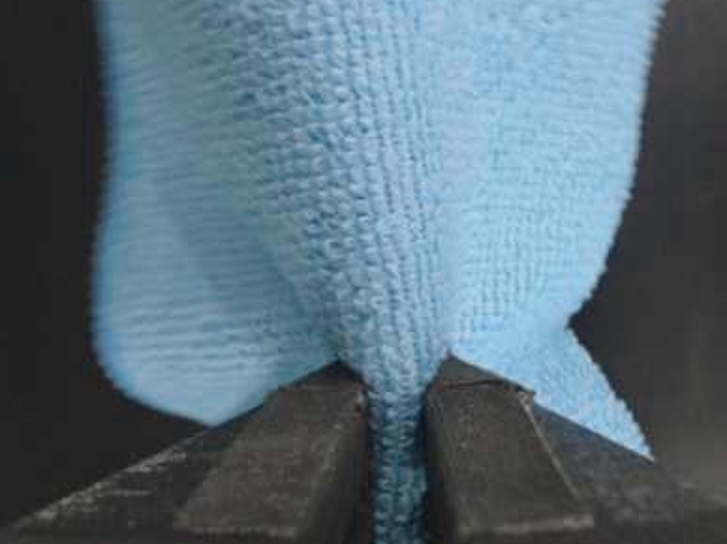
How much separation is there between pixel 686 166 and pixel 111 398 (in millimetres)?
143

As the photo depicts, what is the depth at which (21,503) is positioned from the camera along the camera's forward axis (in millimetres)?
288

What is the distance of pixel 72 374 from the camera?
283mm

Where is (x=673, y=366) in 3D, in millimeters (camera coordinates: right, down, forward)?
(71, 22, 270)

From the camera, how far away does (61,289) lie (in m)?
0.281

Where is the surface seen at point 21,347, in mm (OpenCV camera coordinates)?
(-81, 18, 286)

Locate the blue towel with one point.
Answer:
[387,126]

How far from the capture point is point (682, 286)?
0.270 metres

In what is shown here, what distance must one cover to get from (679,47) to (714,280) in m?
0.053

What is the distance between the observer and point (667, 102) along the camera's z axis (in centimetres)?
26.6

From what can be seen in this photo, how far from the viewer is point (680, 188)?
26.8 centimetres

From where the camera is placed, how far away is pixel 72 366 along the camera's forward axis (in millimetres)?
283

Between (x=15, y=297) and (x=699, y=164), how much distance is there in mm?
161

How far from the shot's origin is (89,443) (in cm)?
28.4

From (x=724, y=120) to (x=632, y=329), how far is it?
5.1cm
